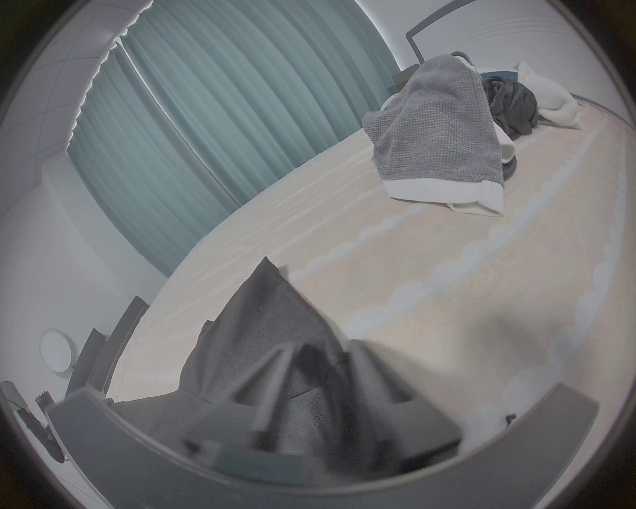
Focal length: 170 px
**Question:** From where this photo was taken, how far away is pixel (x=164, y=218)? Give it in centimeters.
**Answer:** About 144.0cm.

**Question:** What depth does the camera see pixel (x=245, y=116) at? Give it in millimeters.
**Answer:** It's roughly 1024mm from the lens.

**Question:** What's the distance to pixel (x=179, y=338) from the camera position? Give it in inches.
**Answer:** Depth: 9.1in.

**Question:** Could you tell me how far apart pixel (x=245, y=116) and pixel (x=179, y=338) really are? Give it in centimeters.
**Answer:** My estimate is 145.6cm.

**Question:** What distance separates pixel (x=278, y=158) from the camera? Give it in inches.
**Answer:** 48.5in, roughly.

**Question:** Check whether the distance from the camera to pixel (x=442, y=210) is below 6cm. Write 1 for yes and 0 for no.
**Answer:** 0

